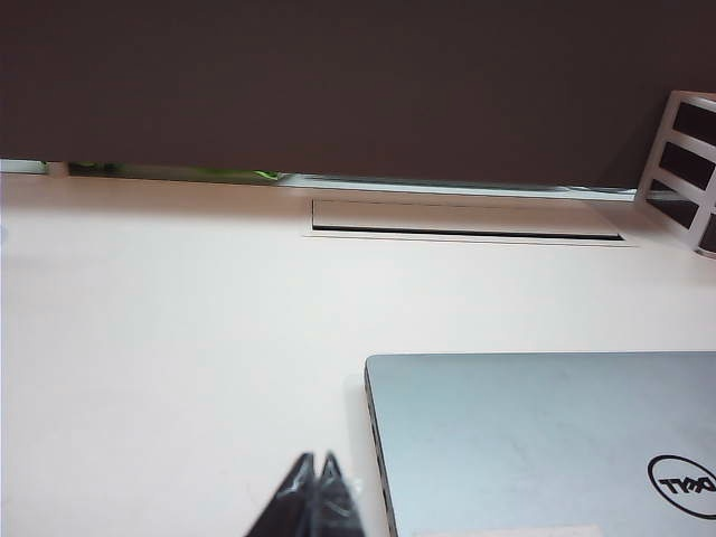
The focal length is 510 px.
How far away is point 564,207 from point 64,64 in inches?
25.34

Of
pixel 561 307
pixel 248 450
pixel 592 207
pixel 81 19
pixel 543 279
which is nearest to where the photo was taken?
pixel 248 450

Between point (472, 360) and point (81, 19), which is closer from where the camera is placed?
point (472, 360)

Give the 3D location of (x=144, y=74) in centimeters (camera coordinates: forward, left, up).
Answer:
(59.5, 25.9, 22.8)

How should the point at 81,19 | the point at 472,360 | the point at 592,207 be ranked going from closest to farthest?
1. the point at 472,360
2. the point at 81,19
3. the point at 592,207

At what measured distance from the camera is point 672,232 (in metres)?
0.638

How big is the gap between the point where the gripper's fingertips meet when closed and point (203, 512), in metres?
0.196

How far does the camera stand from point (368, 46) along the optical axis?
1.955 ft

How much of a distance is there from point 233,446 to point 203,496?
34mm

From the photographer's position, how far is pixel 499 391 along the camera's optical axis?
0.326 m

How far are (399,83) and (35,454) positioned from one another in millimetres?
524

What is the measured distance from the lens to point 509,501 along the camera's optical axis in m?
0.254

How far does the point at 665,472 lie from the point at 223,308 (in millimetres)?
323

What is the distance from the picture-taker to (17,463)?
0.271 metres

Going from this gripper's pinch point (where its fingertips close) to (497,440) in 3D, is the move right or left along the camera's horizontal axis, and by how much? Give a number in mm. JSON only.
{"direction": "right", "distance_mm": 83}

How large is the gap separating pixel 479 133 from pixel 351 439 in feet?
1.567

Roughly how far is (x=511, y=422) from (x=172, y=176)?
1.771 ft

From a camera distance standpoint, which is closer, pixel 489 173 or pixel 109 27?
pixel 109 27

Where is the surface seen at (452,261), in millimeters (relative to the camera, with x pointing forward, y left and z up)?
(527, -88, 9)

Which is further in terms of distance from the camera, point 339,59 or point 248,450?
point 339,59

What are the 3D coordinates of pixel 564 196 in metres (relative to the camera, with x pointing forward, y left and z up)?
(0.735, -0.284, 0.106)

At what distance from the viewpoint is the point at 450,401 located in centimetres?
31.4

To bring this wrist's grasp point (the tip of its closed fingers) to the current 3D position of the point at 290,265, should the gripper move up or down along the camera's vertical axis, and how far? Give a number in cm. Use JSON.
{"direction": "up", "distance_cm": 4.2}

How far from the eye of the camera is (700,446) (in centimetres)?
29.8

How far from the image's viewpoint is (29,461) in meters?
0.273

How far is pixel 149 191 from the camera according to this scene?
61.8 centimetres

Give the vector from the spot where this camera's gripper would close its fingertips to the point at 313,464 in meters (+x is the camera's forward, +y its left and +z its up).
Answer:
(0.194, 0.021, -0.073)
